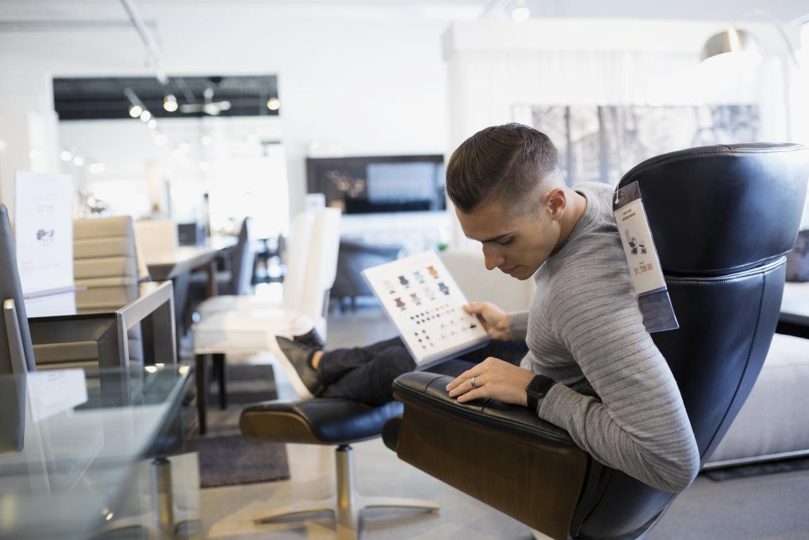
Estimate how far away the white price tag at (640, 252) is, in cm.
98.1
